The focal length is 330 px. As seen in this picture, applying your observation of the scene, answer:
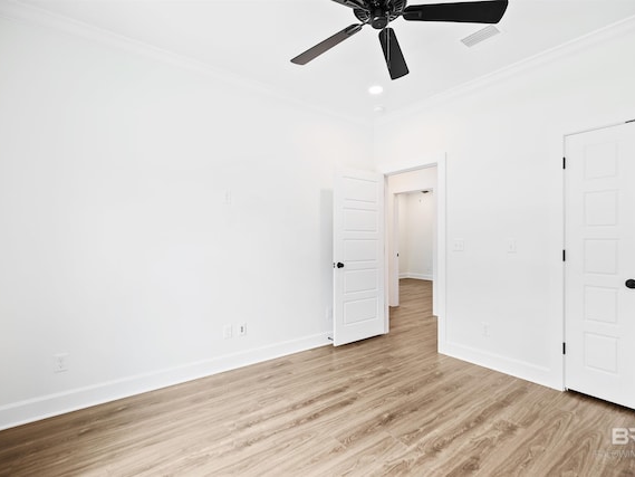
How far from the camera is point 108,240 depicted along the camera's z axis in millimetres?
2719

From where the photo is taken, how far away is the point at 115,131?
109 inches

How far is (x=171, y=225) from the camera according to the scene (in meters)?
3.00

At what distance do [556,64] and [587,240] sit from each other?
155 cm

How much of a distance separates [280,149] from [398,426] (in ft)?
9.52

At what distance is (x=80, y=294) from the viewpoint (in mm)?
2607

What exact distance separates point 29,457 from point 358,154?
4.12 m

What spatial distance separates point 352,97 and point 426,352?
304 centimetres

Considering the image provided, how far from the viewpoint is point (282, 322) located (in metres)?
3.70

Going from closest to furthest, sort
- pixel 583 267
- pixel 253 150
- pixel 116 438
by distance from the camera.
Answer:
pixel 116 438 < pixel 583 267 < pixel 253 150

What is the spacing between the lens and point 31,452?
81.8 inches

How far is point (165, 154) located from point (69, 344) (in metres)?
1.70

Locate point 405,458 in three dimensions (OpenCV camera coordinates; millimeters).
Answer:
(525, 1303, 1921)

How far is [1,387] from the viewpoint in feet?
7.70

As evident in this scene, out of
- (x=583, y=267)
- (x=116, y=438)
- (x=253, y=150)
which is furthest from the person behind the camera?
(x=253, y=150)

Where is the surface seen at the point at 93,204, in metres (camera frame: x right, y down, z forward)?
(-1.78, -0.27, 2.66)

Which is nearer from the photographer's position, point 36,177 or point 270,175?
point 36,177

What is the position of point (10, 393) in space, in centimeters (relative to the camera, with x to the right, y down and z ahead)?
(-215, 109, 237)

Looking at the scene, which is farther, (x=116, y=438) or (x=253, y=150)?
(x=253, y=150)

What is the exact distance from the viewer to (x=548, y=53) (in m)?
2.75

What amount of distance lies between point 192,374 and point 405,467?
208 centimetres

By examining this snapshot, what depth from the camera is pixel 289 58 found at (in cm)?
299

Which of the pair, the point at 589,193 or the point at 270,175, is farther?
the point at 270,175
